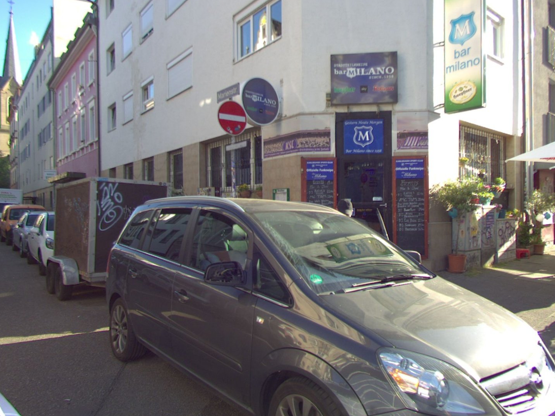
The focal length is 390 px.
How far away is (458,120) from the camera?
856 cm

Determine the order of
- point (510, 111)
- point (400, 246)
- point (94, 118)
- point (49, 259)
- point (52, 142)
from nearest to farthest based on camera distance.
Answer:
point (400, 246), point (49, 259), point (510, 111), point (94, 118), point (52, 142)

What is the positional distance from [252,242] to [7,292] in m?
5.75

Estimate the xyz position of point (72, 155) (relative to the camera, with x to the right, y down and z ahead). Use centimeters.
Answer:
(-1335, -336, 2594)

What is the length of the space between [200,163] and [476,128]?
780 cm

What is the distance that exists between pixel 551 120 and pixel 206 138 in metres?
11.2

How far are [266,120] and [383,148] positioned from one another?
8.40 ft

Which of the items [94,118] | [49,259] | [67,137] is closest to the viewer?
[49,259]

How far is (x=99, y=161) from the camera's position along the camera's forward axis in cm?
2084

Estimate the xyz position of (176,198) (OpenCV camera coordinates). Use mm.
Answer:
(-944, -90, 3712)

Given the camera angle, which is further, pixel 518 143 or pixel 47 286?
pixel 518 143

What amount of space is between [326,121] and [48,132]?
3355 centimetres

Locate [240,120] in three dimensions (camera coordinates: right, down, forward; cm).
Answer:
(-65, -152, 694)

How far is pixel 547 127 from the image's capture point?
12.1m

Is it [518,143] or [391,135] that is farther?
[518,143]

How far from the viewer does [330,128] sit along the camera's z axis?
7963mm

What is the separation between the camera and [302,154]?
805cm

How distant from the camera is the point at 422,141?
7704 millimetres

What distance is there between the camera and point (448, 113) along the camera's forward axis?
8.23 metres

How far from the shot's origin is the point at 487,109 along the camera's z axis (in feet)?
31.1

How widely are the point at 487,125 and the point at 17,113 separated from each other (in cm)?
5981

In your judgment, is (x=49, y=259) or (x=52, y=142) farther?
(x=52, y=142)

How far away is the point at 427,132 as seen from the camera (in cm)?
771
